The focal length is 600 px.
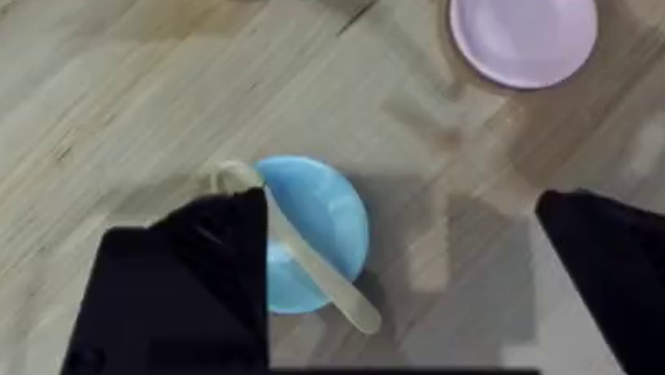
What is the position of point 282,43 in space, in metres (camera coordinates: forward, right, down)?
(0.324, -0.027, -0.079)

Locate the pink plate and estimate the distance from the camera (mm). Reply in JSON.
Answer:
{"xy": [521, 18], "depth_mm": 338}

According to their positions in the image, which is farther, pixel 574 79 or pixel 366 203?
pixel 574 79

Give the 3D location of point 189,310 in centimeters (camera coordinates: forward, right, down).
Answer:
(12.4, -3.0, 2.6)

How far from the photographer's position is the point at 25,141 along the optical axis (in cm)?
29.9

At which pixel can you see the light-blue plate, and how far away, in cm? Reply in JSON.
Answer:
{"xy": [326, 207], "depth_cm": 30.8}

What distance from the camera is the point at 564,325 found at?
324 millimetres

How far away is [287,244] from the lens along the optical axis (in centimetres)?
29.1

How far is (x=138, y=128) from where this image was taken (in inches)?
12.11

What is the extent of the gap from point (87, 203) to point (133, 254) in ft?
0.597

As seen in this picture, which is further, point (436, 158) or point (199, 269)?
point (436, 158)

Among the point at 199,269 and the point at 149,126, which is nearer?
the point at 199,269

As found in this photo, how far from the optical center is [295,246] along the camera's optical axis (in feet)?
0.956

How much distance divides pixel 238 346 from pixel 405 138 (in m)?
0.224

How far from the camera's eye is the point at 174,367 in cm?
11.0

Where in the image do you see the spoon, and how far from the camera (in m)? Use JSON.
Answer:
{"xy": [313, 267], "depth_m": 0.291}

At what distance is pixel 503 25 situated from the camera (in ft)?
1.102

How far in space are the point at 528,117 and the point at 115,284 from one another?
0.265m

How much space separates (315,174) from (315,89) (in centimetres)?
4.9

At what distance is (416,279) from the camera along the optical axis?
12.46 inches
